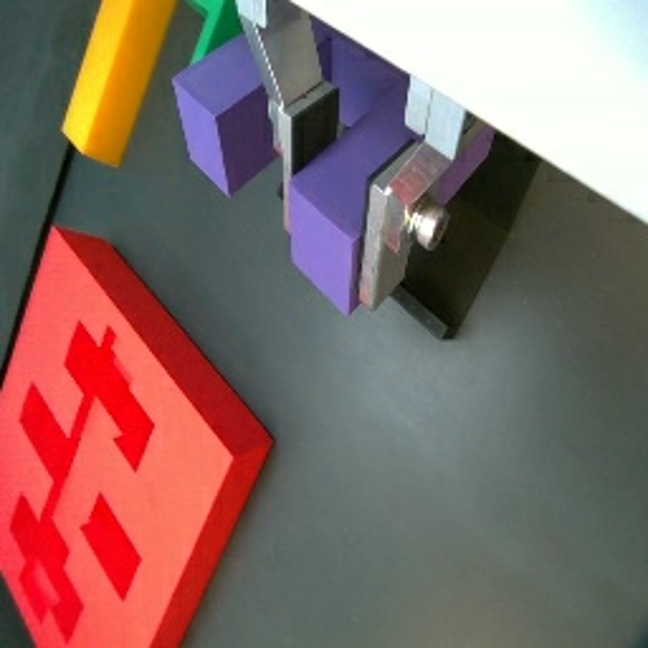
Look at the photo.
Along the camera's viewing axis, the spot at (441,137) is 4.1 inches out.
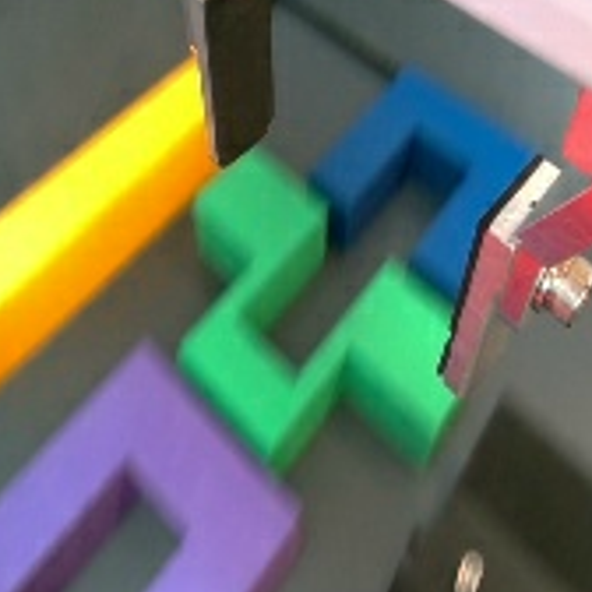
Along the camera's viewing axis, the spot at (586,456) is 10.5 inches out.
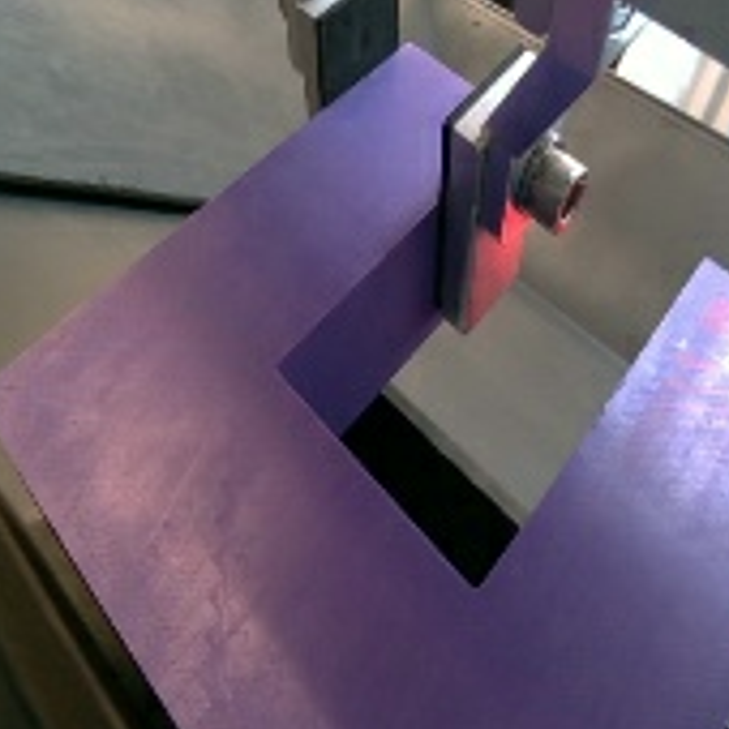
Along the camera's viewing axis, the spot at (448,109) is 5.2 inches out.
